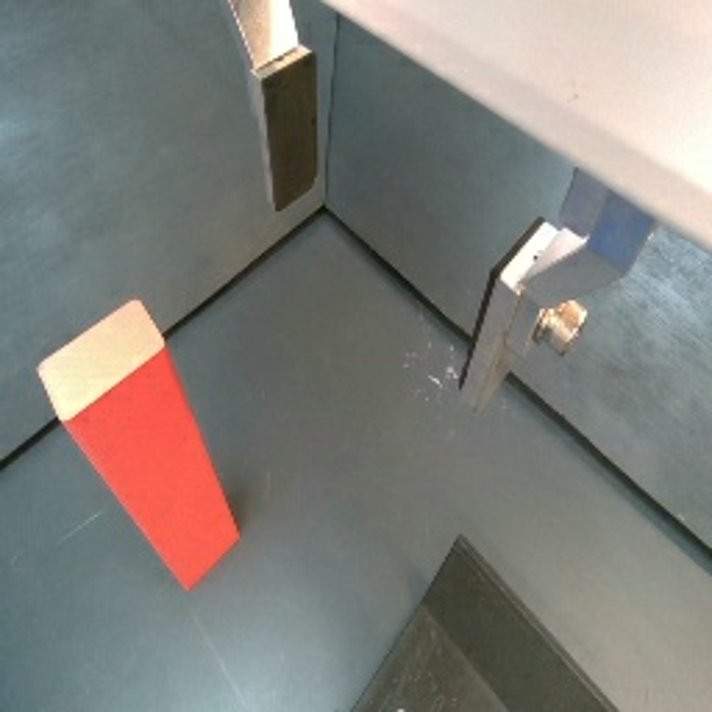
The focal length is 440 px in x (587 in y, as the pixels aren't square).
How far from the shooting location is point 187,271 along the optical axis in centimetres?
36.3

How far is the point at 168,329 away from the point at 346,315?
14.9cm

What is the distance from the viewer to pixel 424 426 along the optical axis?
1.056 feet

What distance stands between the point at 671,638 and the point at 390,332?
23.6 cm

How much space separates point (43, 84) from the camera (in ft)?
0.997

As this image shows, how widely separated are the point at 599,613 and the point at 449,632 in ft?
0.313

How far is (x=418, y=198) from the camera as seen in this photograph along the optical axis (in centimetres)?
37.4

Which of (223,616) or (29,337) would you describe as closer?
(223,616)

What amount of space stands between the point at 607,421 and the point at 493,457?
0.080 m

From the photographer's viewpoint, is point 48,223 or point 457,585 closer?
point 457,585

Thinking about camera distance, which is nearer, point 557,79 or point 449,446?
point 557,79

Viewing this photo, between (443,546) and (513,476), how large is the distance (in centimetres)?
6.5

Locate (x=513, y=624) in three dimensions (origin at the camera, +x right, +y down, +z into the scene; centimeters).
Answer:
(8.8, 10.6, 22.9)

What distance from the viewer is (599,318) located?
30.2 cm

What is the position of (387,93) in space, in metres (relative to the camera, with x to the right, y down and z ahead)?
(0.036, -0.178, 0.388)

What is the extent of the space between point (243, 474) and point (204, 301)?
133mm

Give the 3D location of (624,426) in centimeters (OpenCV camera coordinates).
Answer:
(18.9, 3.5, 29.5)

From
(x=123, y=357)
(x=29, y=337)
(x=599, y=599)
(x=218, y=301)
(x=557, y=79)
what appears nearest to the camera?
(x=557, y=79)

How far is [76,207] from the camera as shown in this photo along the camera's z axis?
0.317 metres

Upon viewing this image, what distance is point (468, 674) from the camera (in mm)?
240

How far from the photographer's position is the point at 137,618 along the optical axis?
25.9 cm

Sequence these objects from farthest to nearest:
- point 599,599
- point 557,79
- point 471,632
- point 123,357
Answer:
point 599,599 → point 471,632 → point 123,357 → point 557,79

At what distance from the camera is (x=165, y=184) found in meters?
0.349
